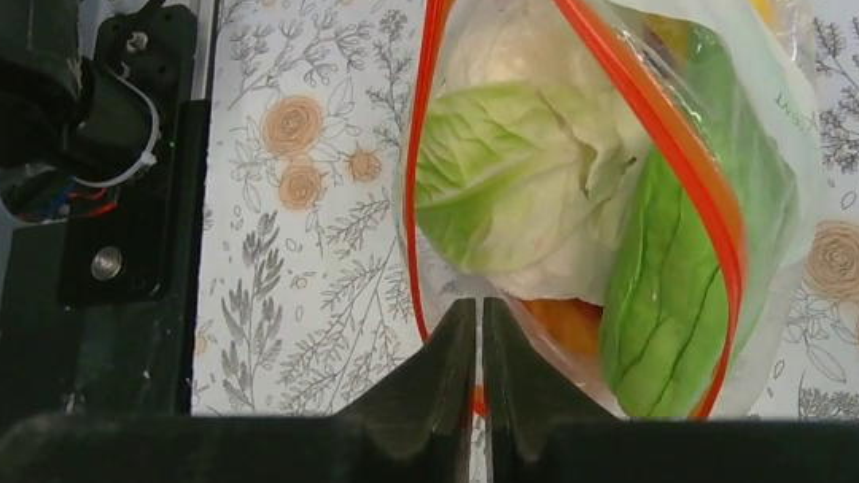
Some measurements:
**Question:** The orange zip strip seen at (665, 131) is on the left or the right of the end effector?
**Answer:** Right

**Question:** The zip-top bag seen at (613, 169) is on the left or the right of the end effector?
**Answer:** Right

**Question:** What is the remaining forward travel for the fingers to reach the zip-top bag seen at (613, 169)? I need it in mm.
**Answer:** 49 millimetres

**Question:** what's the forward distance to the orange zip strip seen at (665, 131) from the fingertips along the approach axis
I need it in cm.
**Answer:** 1.1 centimetres

